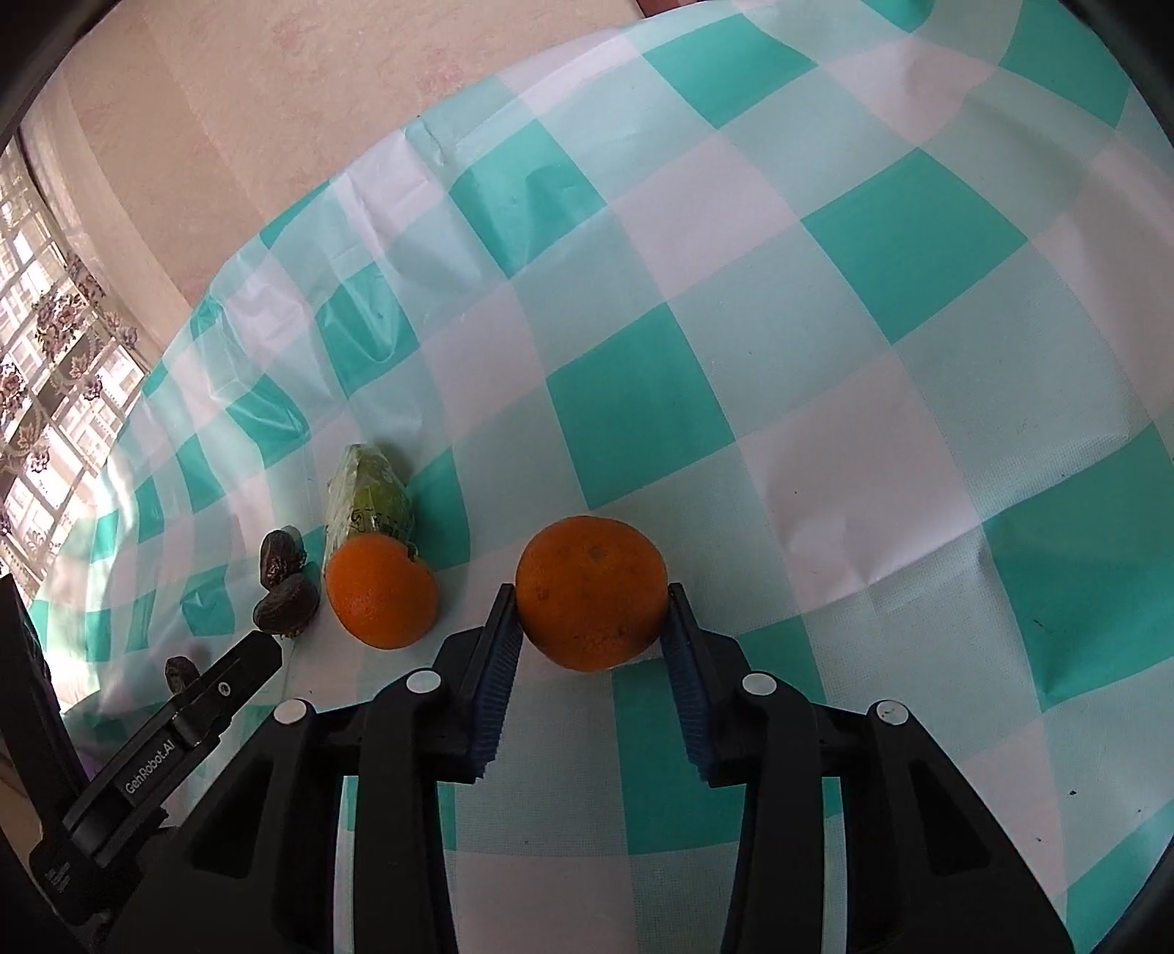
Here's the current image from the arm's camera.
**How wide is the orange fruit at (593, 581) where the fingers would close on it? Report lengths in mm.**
37 millimeters

